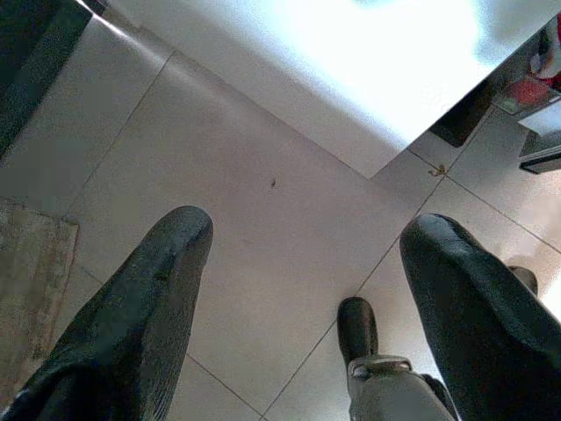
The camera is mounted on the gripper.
The distance between the camera and the spot at (124, 23) comes out to 78.2 cm.
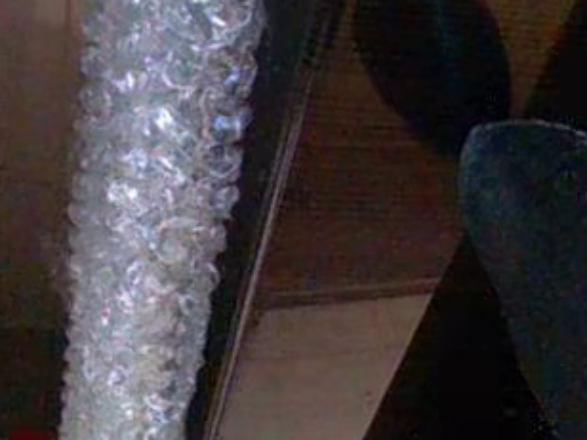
The distance between the camera and the spot at (113, 231) comes out to 17.2 cm.
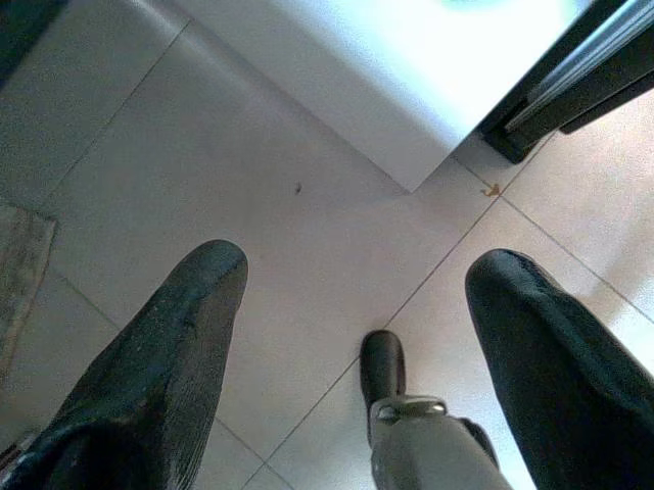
The distance between the camera and the spot at (259, 239) comes out to 67.9 cm.
